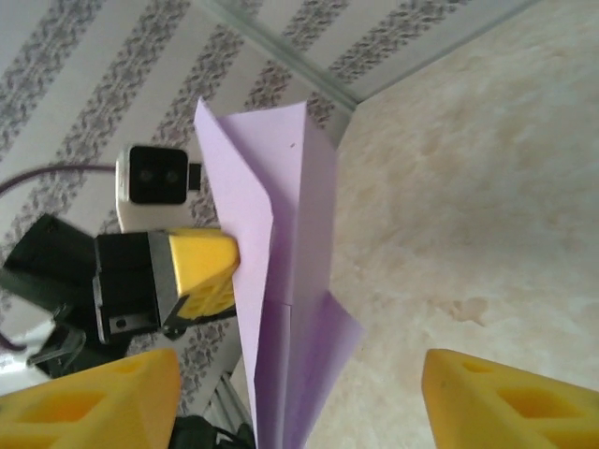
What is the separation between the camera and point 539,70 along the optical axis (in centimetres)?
42.4

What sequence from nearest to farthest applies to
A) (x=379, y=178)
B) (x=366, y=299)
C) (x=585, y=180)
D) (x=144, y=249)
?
(x=144, y=249)
(x=585, y=180)
(x=366, y=299)
(x=379, y=178)

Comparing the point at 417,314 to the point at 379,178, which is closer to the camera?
the point at 417,314

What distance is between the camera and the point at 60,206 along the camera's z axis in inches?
27.93

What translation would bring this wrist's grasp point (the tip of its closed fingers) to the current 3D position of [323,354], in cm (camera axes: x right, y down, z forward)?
(1.1, 2.9, 9.4)

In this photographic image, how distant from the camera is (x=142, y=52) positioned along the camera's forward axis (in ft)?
2.521

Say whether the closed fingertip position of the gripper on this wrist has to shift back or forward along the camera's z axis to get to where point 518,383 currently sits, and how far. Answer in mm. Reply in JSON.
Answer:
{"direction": "back", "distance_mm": 22}

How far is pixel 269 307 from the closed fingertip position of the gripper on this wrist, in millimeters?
88

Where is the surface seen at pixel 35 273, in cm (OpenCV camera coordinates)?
(-19.8, 3.4, 27.3)

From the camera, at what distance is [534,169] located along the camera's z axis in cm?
36.7

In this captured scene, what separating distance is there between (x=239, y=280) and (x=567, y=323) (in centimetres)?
25.3

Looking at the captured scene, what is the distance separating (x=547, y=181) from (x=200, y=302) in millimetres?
335

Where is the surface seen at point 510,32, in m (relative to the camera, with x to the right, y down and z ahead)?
(0.293, -0.273, 0.506)

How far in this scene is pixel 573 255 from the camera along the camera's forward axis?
0.296 m

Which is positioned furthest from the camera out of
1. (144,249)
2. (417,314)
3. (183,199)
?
(417,314)

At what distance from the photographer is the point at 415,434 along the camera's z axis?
34.4 cm

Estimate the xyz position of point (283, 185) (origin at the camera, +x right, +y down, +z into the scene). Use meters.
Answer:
(-0.008, -0.020, 0.176)

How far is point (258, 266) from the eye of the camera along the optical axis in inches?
7.16

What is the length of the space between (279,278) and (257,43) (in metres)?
0.826

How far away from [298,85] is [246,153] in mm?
781

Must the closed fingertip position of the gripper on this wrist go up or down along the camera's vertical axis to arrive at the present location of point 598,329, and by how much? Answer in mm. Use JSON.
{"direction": "down", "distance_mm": 36}

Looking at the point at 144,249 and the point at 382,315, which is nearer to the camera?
the point at 144,249

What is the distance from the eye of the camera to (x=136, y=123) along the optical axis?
0.763 m

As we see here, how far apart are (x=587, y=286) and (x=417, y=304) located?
171mm

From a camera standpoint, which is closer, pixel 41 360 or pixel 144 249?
pixel 144 249

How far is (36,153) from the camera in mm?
698

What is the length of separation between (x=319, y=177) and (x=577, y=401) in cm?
14.0
